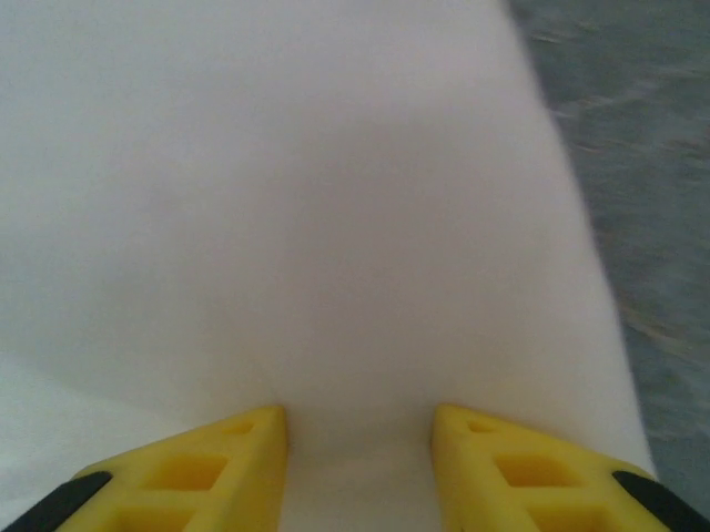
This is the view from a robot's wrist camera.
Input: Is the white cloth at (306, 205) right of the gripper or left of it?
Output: left
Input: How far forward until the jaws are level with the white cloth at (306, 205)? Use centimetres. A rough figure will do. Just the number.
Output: 3
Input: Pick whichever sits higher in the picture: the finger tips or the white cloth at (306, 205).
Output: the white cloth at (306, 205)
